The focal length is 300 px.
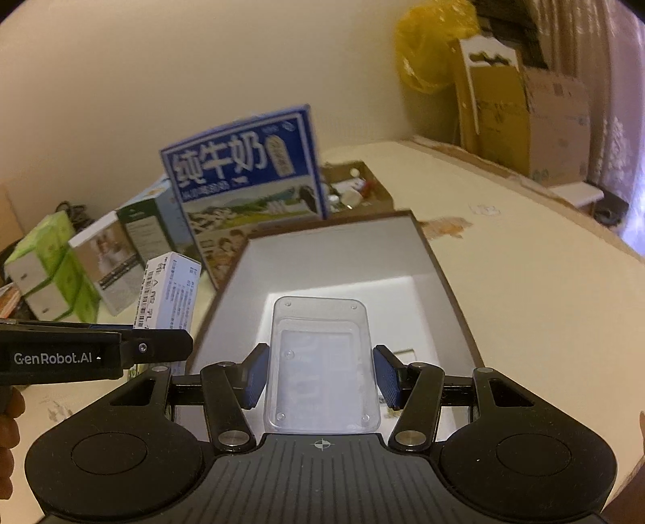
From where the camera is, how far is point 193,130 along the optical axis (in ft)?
3.353

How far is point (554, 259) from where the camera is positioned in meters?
0.432

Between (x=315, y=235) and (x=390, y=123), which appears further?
(x=390, y=123)

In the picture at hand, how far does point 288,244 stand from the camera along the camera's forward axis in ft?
1.475

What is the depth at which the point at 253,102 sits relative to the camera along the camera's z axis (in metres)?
1.026

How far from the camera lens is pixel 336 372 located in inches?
4.79

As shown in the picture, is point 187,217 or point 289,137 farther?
point 187,217

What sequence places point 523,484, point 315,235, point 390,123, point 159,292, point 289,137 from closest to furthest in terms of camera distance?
point 523,484 < point 159,292 < point 289,137 < point 315,235 < point 390,123

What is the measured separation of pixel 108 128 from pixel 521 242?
4.715 ft

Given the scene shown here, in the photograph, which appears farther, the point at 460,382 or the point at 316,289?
the point at 316,289

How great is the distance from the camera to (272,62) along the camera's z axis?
950 millimetres

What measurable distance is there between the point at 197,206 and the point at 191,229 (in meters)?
0.044

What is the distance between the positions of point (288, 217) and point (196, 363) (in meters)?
0.255

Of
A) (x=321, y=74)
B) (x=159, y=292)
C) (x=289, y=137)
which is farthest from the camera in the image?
(x=321, y=74)

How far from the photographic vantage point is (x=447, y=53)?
0.818m

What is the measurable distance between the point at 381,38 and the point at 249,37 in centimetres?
54.6

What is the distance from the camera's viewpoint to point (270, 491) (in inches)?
1.68

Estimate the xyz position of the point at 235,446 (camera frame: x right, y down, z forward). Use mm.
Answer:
(-18, 35, 55)

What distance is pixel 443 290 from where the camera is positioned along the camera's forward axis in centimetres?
27.8

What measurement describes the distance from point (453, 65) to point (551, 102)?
0.393 m

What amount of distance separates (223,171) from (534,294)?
1.648 ft

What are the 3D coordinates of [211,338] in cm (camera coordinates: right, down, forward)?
(-11.5, 6.2, 29.7)

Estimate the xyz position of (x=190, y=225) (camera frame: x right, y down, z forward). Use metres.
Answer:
(-0.213, -0.087, 0.451)
